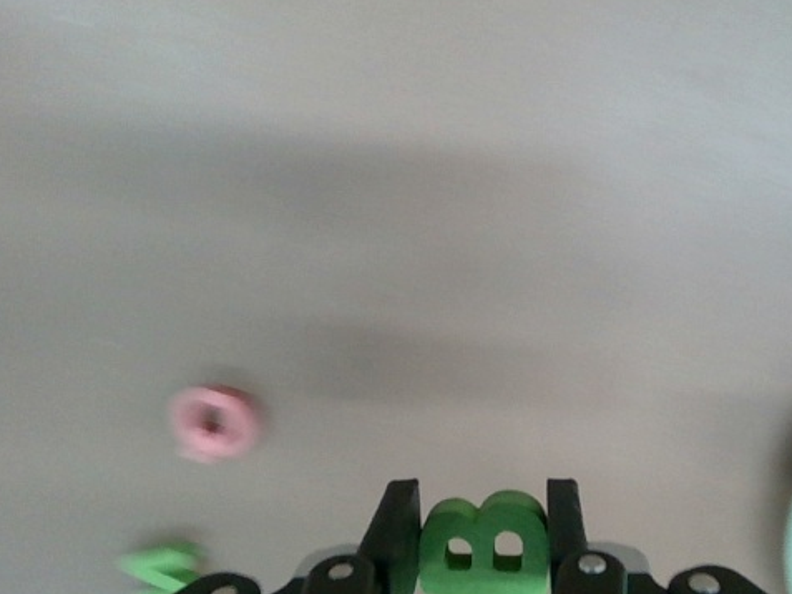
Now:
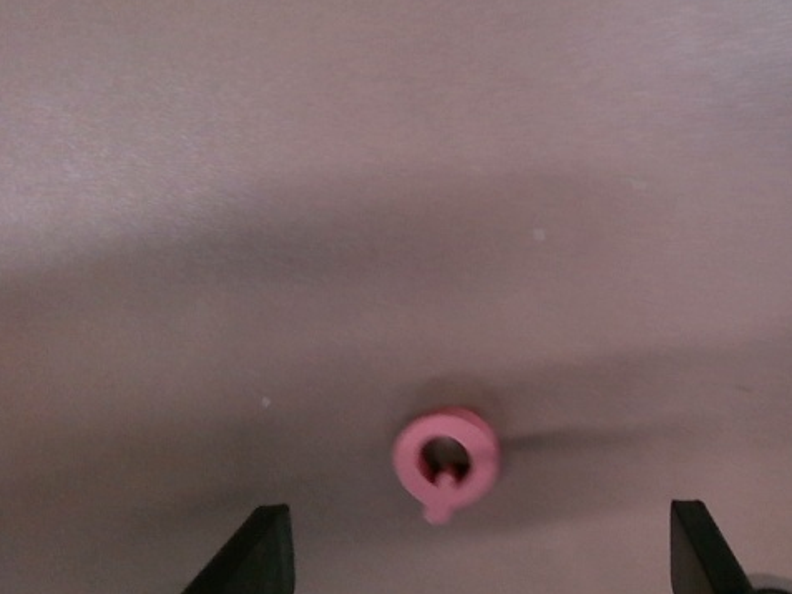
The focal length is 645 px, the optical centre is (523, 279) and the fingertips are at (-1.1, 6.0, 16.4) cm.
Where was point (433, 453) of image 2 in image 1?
[200, 412]
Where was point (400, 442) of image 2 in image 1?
[181, 398]
